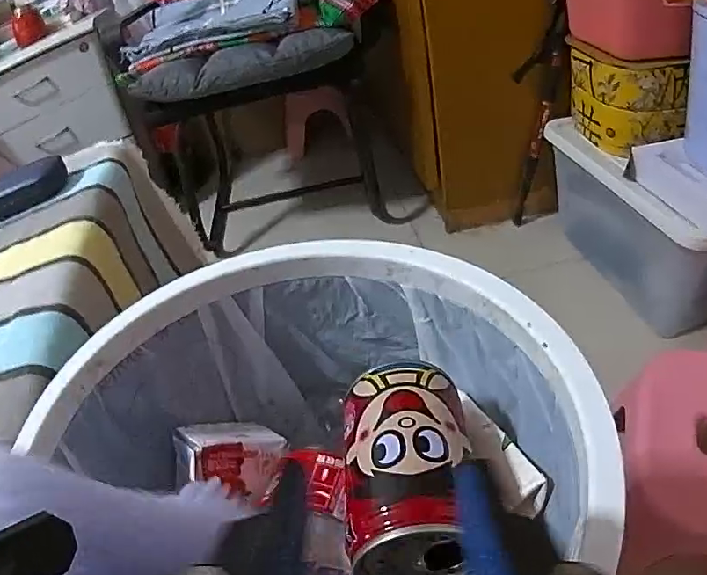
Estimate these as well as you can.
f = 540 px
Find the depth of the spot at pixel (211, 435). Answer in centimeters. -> approx. 24.9cm
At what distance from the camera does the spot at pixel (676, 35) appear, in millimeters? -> approx. 648mm
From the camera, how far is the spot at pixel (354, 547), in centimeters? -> approx. 15.3cm
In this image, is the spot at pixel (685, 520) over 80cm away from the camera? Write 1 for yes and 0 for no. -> 0
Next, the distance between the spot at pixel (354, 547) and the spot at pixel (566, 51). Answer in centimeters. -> approx. 94.0cm
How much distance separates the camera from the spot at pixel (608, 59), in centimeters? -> approx. 72.0cm
